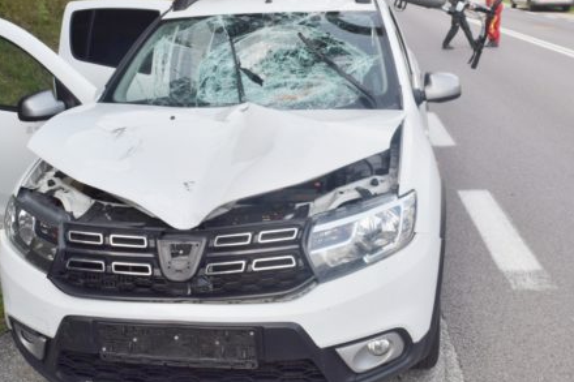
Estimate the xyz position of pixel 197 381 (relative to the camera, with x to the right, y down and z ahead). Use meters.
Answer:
(-0.34, 0.72, 2.79)

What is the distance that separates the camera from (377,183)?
3093 mm

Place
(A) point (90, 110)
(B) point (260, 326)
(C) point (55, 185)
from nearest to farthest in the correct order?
(B) point (260, 326)
(C) point (55, 185)
(A) point (90, 110)

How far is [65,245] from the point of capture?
9.30 ft

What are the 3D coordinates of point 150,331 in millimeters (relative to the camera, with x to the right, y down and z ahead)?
(-501, 518, 2701)

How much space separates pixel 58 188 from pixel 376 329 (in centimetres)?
153

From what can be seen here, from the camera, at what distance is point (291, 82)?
13.2 ft

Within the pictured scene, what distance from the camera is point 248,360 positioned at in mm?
2688

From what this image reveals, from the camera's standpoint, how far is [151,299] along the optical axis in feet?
8.88

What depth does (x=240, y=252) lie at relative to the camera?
268 centimetres

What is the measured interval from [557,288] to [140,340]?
8.62ft

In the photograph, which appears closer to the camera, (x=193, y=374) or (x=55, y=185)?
(x=193, y=374)

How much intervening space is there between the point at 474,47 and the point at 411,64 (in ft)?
3.78

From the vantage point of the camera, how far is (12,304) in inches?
118

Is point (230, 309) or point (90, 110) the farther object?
point (90, 110)

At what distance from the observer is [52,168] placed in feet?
11.3

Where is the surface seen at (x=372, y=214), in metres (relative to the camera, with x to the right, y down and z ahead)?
(0.33, 0.09, 2.83)

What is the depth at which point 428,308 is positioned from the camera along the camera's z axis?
9.61 ft

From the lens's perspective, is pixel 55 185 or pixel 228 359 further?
pixel 55 185

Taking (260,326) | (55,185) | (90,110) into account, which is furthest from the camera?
(90,110)

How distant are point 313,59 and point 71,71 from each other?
1450 millimetres

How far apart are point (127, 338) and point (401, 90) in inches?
76.1

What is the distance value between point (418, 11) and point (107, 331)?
32.4m
